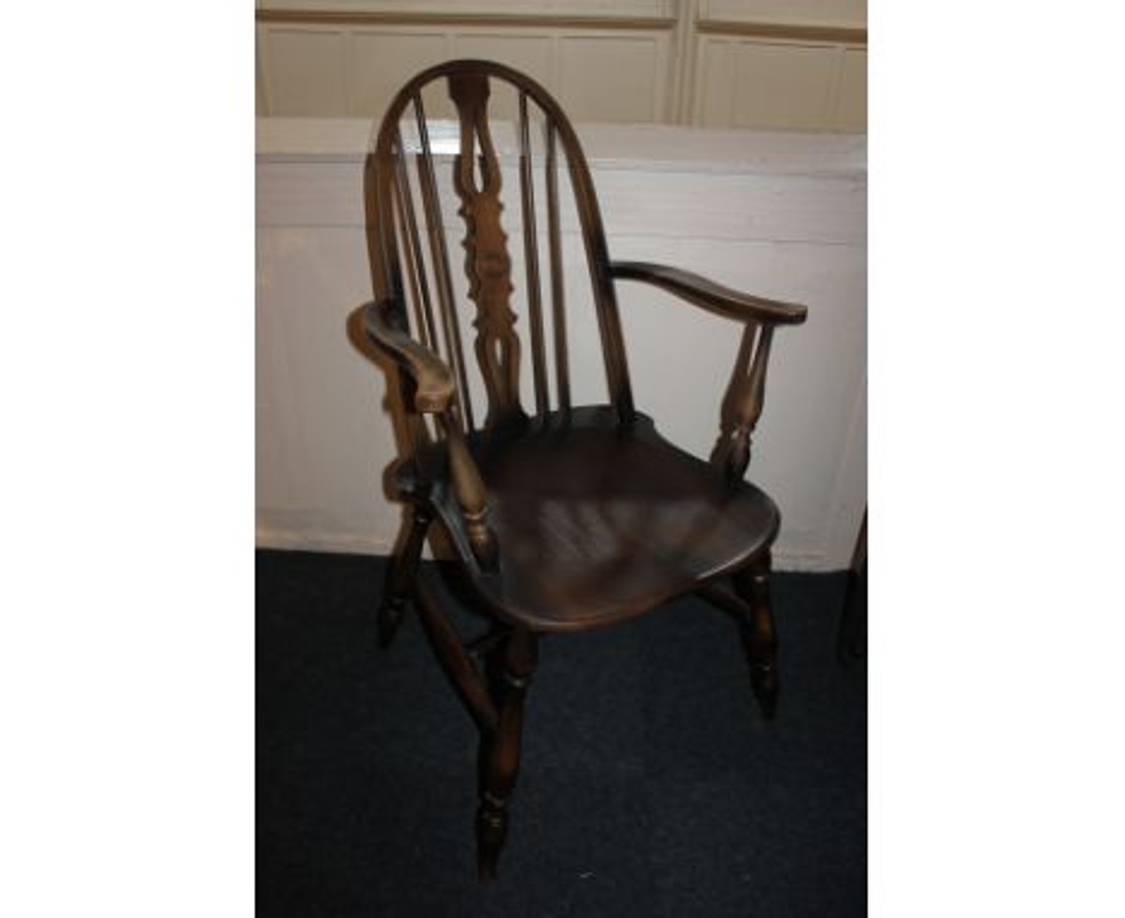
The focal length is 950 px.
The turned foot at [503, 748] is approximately 0.05 m in width.
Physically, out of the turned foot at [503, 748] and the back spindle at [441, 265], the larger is the back spindle.
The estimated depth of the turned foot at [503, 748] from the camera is 1.37 m.
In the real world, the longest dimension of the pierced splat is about 0.59 m.
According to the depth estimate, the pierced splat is 1.58 m from the camera.
